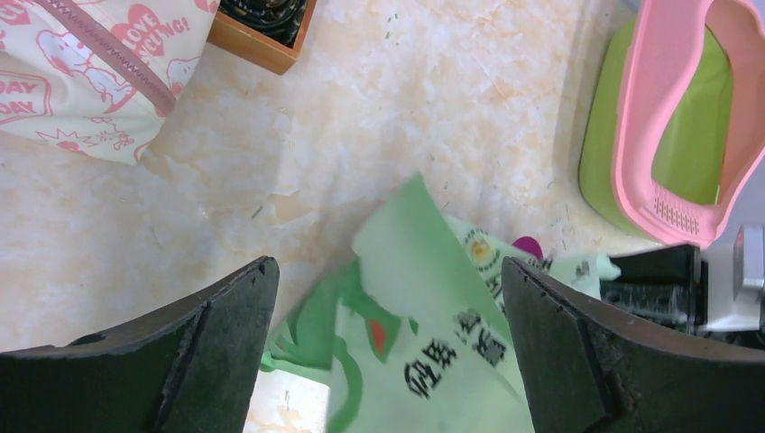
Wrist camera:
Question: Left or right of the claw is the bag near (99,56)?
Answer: left

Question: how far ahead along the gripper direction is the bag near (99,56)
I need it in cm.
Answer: approximately 15.4cm

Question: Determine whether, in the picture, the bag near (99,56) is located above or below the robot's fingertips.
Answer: above

